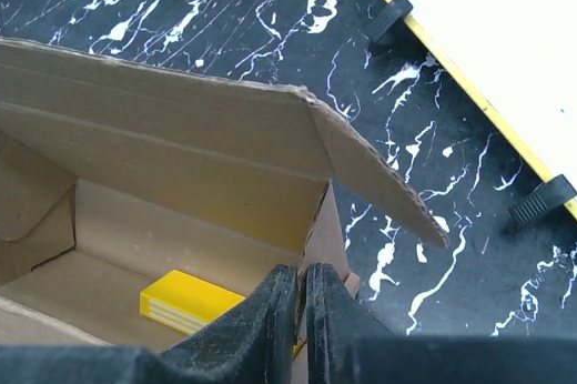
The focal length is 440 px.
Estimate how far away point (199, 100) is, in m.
0.121
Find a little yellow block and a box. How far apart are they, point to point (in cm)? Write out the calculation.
Little yellow block: at (182, 302), depth ≈ 21.3 cm
Box: at (120, 174), depth ≈ 19.3 cm
Gap across the image ≈ 6.4 cm
Depth gap = 21.3 − 19.3 = 2.0 cm
Distance = √(gap across the image² + depth gap²) = √(6.4² + 2.0²) = 6.7 cm
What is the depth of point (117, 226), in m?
0.225
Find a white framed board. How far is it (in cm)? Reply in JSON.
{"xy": [559, 42], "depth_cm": 22.6}
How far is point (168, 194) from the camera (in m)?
0.196
